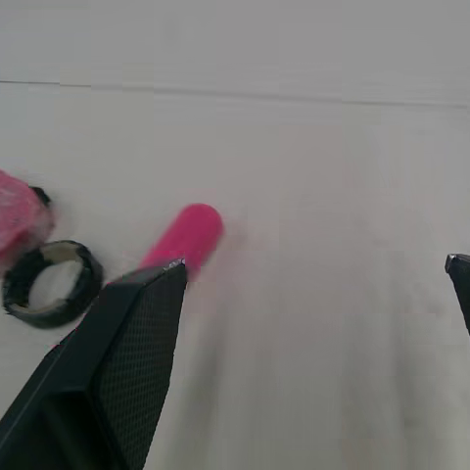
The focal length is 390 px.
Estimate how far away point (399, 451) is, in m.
0.146
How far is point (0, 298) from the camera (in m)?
0.199
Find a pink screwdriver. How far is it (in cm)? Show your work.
Location: (186, 239)
Opposite edges: (166, 229), (207, 259)
Size in the image = √((207 − 166)² + (259 − 229)²) = 51 px
Actual size ≈ 2.5 cm
Distance = focal length × actual size / size in the image = 390 × 2.5 / 51 = 19.1 cm
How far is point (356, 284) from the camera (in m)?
0.189
